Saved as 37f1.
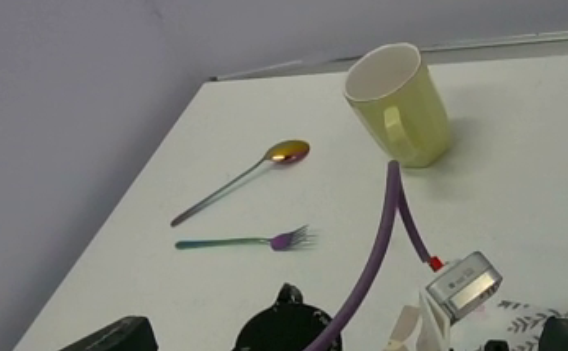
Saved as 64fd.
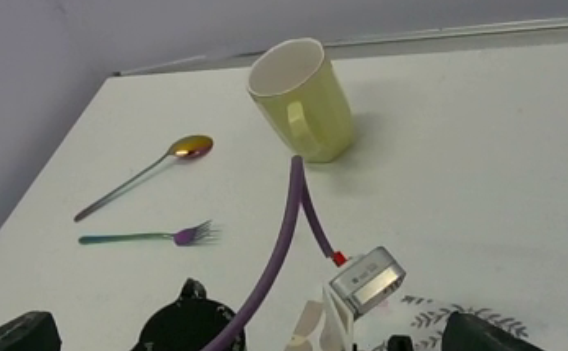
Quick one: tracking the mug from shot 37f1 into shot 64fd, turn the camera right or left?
Left.
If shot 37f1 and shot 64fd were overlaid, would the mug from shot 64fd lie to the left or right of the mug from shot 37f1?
Left.
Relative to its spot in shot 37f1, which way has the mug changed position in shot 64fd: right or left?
Left.
